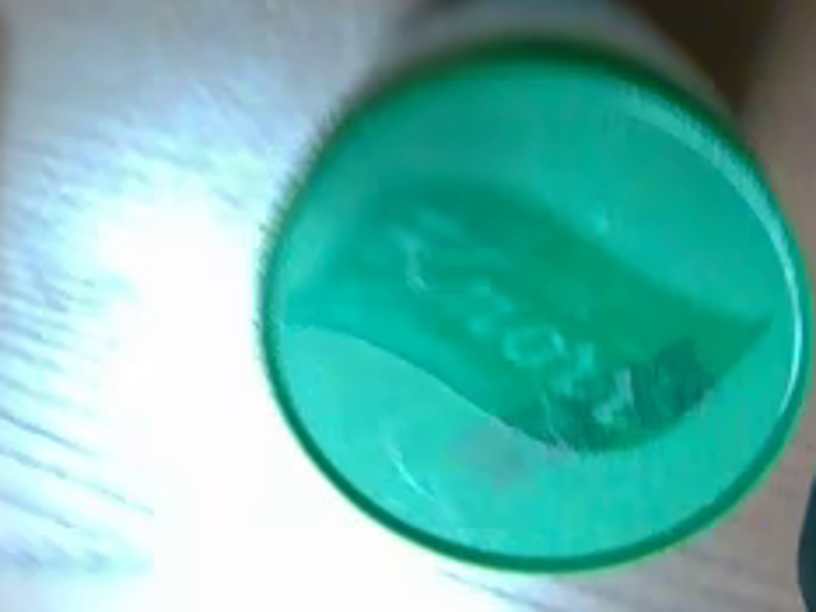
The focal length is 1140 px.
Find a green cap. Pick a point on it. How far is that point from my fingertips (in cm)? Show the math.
Where the fingertips would meet: at (253, 562), depth ≈ 9.5 cm
Green cap: at (534, 312), depth ≈ 13.6 cm
Ahead = object depth - fingertip depth = 13.6 - 9.5 = 4.1 cm
Right of the fingertips ≈ 3.3 cm
Down from the fingertips ≈ -1.5 cm
Straight-line distance = √(ahead² + right² + down²) = √(4.1² + 3.3² + (-1.5)²) = 5.5 cm
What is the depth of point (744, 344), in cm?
13.2
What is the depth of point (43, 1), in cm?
23.1
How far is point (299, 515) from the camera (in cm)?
24.5
